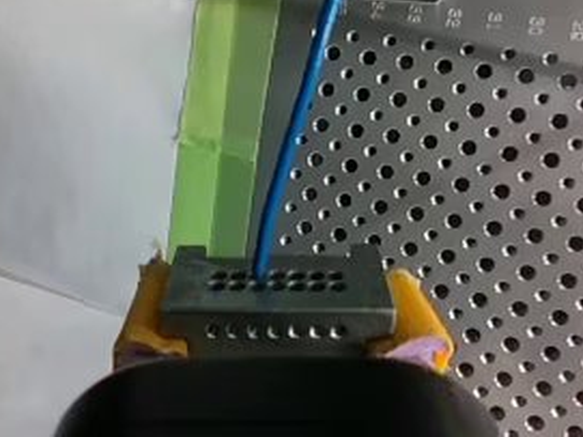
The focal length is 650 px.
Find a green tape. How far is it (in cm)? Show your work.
Location: (237, 11)
Edge pixels: (183, 115), (260, 123)
Size in the image = sqrt((260 - 183)^2 + (123 - 115)^2) = 77 px
True size: about 4.8 cm
Distance from the camera = focal length * true size / size in the image = 650 * 4.8 / 77 = 40.5 cm
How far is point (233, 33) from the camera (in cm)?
37.3
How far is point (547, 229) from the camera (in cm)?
33.6
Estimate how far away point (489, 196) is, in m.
0.343
